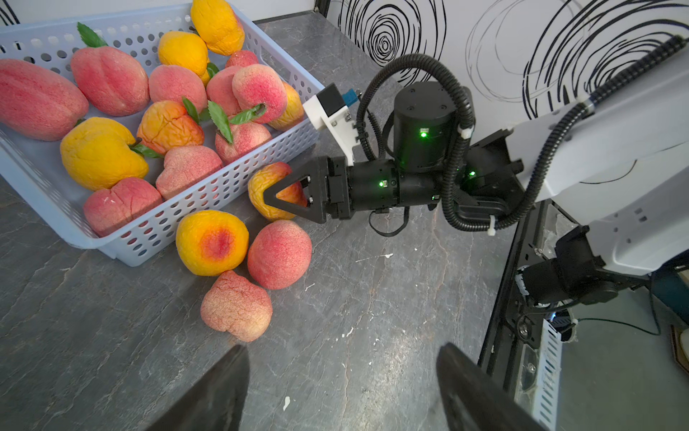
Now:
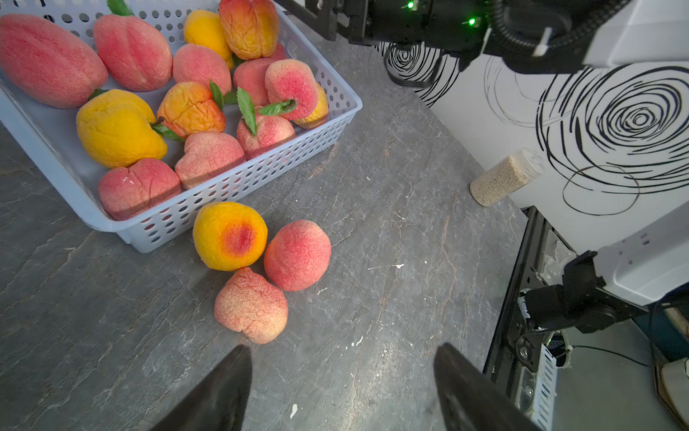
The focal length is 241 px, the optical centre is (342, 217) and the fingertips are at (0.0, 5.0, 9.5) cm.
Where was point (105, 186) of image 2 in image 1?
[88, 208]
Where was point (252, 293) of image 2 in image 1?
[233, 294]
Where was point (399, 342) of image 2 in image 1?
[391, 330]
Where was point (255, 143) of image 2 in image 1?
[233, 151]
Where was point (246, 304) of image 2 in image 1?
[227, 305]
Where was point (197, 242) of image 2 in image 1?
[180, 251]
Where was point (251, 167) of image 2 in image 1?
[226, 174]
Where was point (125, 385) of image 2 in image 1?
[123, 390]
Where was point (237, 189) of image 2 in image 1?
[217, 197]
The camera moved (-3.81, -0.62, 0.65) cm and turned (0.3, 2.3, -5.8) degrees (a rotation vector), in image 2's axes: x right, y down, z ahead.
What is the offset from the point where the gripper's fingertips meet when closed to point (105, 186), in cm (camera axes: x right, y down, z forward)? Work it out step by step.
In image 1: (88, 208)
Lens distortion: small
Corrected for the turn = (88, 208) rotated by (-0.3, -2.3, 5.8) degrees = (69, 182)
Parallax in x = 69 - 105 = -36 px
Pixels from centre = 69 - 342 = -273 px
Depth = (focal length × move right - pixels from centre × move ahead) / parallax = (241 × (-3.81) - (-273) × 0.65) / (-36) = (-918.21 - (-177.45)) / (-36) = -740.76 / (-36) = 20.6 cm
Right of the camera ≈ -20.3 cm
Down from the camera ≈ -2.5 cm
From the fingertips = (right, down, depth) - fingertips = (-20.3, -2.5, 20.6) - (0.0, 5.0, 9.5) = (-20.3, -7.5, 11.1) cm
Would the fingertips close on that exact spot? no
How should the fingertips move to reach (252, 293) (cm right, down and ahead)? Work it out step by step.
In image 1: (233, 294)
Lens distortion: small
Corrected for the turn = (233, 294) rotated by (-0.3, -2.3, 5.8) degrees = (213, 285)
Parallax in x = 213 - 252 = -39 px
Pixels from centre = 213 - 342 = -129 px
Depth = (focal length × move right - pixels from centre × move ahead) / parallax = (241 × (-3.81) - (-129) × 0.65) / (-39) = (-918.21 - (-83.85)) / (-39) = -834.36 / (-39) = 21.4 cm
Right of the camera ≈ -8.0 cm
Down from the camera ≈ 6.3 cm
From the fingertips = (right, down, depth) - fingertips = (-8.0, 6.3, 21.4) - (0.0, 5.0, 9.5) = (-8.0, 1.3, 11.9) cm
Would the fingertips close on that exact spot? no
